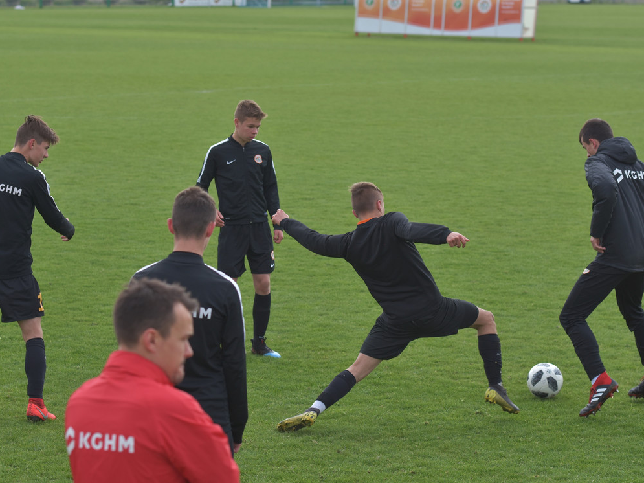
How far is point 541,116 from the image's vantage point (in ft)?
149

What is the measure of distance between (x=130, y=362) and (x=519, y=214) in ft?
69.2

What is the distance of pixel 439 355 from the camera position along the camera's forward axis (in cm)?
1515

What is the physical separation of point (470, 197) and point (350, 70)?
3702 centimetres

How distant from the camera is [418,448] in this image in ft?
37.2

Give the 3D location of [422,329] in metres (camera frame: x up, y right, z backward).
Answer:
(-0.65, 0.74, -11.72)

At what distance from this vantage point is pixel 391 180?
30.3 metres

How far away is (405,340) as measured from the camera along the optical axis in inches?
469

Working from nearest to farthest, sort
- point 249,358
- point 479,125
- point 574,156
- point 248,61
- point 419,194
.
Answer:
point 249,358
point 419,194
point 574,156
point 479,125
point 248,61

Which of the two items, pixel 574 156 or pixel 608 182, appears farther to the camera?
pixel 574 156

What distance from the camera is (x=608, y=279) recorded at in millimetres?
12372

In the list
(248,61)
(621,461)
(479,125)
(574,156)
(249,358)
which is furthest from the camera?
(248,61)

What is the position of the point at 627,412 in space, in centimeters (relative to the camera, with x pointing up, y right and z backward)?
(-136, 242, -1255)

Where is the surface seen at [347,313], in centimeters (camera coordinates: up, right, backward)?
(-79, 28, -1736)

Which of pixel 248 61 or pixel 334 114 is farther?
pixel 248 61

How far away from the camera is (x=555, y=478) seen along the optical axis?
10414mm

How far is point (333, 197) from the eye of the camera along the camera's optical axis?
2756 centimetres

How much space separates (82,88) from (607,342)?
37.9 meters

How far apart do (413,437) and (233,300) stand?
4409 millimetres

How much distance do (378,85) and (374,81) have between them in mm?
1911

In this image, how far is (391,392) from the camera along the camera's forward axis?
13442 millimetres

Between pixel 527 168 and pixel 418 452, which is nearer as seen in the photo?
pixel 418 452

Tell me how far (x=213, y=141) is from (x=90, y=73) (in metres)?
22.5
